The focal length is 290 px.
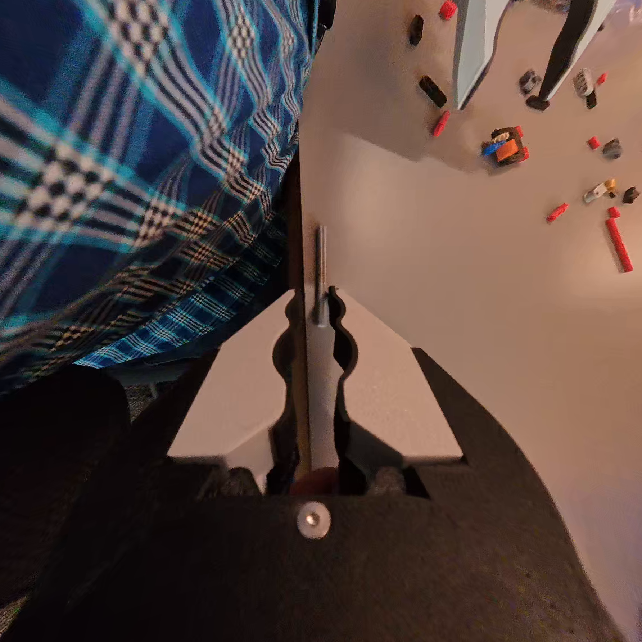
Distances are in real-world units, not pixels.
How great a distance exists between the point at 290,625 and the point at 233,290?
0.21 meters

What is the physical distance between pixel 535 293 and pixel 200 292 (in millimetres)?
240

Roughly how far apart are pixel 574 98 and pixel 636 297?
0.19 meters

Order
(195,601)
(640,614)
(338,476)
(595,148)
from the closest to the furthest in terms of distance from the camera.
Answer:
(195,601), (338,476), (640,614), (595,148)

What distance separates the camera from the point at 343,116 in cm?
17.8

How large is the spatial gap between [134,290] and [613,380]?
0.32 m

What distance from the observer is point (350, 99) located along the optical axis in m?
0.18

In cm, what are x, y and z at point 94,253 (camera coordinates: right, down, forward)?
(-4.7, -1.4, 5.9)

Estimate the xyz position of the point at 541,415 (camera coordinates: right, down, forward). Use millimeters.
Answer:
(144, 62, 192)

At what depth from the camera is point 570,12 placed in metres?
0.16

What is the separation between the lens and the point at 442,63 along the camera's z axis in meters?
0.22

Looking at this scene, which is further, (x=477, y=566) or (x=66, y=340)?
(x=66, y=340)

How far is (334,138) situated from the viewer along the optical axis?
0.17 meters

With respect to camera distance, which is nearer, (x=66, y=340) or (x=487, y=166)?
(x=66, y=340)

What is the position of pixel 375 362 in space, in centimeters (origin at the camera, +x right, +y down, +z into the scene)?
(1.7, 1.3, 8.9)

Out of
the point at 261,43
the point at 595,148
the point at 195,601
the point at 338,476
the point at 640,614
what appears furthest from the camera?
the point at 595,148

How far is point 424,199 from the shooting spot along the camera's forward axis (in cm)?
18.9

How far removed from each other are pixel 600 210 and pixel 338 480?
0.31 m

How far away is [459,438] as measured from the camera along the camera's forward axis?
6.8 centimetres

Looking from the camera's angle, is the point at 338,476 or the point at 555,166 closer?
the point at 338,476

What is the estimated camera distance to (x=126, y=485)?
0.187 feet

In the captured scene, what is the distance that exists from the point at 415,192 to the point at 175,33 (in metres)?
0.16

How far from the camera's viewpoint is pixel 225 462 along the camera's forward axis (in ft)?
0.20
